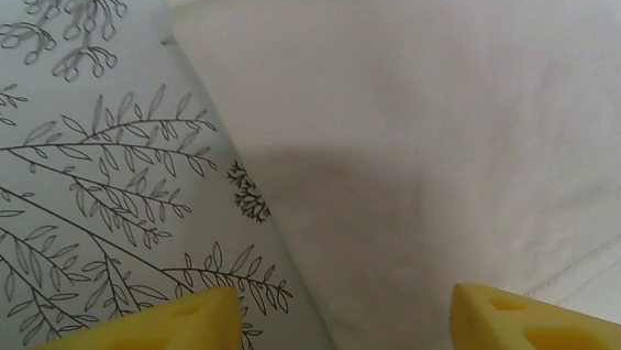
Prompt: What horizontal-and-vertical displacement aligns the gripper with the cloth at column 440, row 66?
a. left: 0.025 m, down: 0.041 m
b. right: 0.025 m, down: 0.041 m
c. right: 0.025 m, up: 0.041 m
d. left: 0.025 m, up: 0.041 m
Response: c

Prompt: How much reach is still needed along the approach axis to get level with the cloth at column 440, row 66?
a. 0.073 m
b. 0.042 m
Response: b

